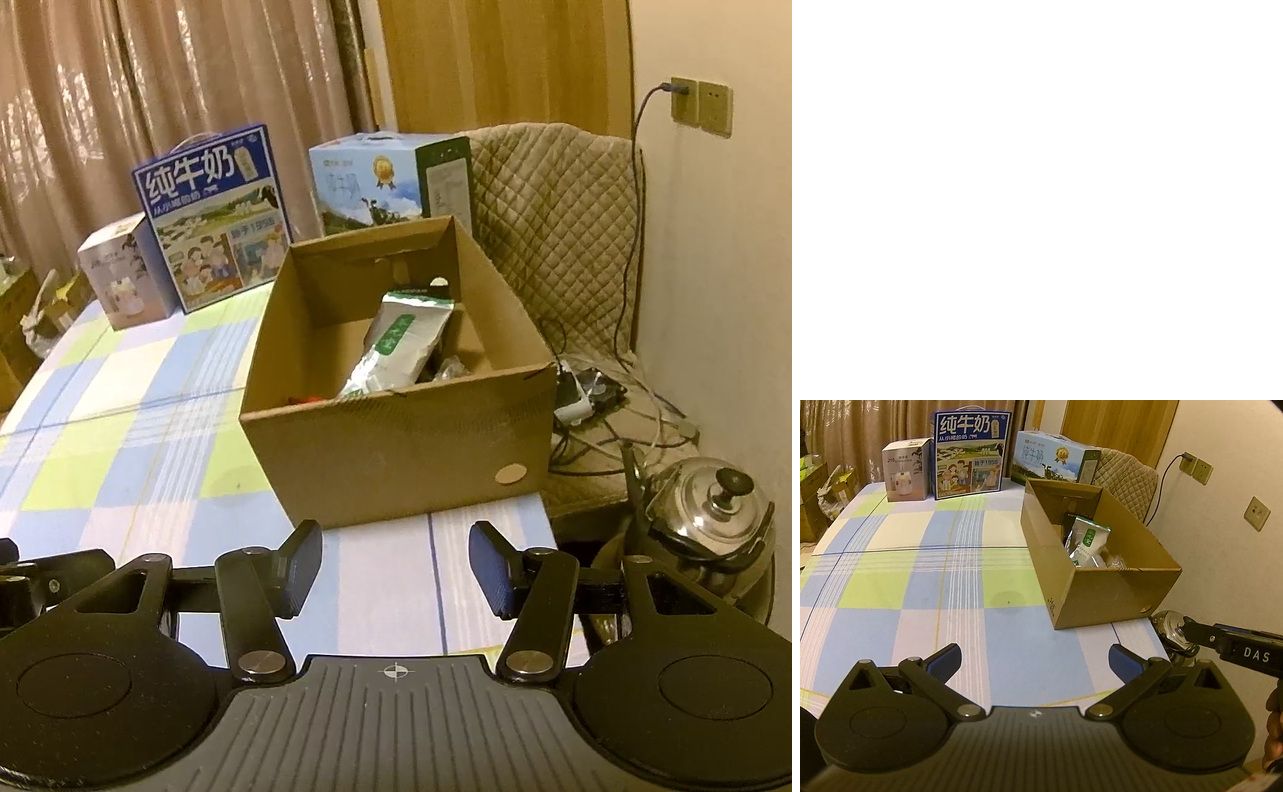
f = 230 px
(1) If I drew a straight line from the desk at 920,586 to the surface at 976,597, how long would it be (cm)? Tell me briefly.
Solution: Straight line: 11.1 centimeters.
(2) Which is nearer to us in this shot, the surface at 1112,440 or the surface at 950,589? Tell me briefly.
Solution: Should be the surface at 950,589.
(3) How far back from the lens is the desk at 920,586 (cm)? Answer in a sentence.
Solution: It's 38.6 centimeters away.
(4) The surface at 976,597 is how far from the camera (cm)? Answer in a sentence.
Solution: I'd say 39.2 centimeters.
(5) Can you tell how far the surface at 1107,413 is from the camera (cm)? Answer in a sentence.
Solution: The depth is 65.4 centimeters.
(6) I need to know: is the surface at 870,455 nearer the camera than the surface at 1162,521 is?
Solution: no
